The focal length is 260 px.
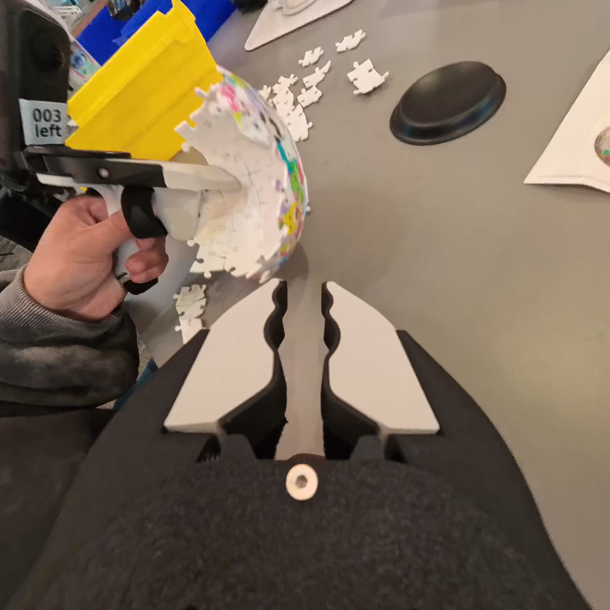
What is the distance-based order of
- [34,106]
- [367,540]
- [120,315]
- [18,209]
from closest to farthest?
[367,540] → [34,106] → [120,315] → [18,209]

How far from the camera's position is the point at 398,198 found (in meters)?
0.22

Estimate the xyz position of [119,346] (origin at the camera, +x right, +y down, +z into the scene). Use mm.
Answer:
(-202, 46, 279)

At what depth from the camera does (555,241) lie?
0.16 metres

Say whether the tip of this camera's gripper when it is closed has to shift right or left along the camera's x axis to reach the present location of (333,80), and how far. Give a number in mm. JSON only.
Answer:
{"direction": "right", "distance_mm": 37}

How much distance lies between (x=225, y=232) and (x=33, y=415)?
24.8 centimetres

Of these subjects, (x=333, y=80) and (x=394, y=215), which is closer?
(x=394, y=215)

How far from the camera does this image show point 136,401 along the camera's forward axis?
0.07 meters

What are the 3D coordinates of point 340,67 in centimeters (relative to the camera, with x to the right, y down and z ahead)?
(4.6, -30.6, 32.9)

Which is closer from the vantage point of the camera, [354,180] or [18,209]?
[354,180]

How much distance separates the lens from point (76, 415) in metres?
0.26

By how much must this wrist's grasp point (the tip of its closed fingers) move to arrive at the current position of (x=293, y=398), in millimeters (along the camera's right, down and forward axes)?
(-8, 80, 46)

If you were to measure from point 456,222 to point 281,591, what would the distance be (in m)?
0.21

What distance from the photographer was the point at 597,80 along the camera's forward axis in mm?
180

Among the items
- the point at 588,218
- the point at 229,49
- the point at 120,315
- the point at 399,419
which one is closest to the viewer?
the point at 399,419

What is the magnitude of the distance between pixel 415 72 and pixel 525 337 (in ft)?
0.94

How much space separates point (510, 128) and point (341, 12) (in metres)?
0.37

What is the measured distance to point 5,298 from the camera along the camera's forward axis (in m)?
0.21

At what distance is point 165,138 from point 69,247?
30.5 centimetres

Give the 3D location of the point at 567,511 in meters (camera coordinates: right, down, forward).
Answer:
(0.118, 0.093, 0.115)

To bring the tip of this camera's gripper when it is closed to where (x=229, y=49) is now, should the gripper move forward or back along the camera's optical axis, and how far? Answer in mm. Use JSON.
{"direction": "forward", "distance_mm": 379}

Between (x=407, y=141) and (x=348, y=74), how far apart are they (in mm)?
147

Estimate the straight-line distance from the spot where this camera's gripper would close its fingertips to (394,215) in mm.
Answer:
120

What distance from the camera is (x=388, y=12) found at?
33.0cm

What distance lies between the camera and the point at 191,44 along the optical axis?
0.34 meters

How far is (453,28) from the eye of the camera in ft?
0.88

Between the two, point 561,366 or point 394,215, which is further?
point 394,215
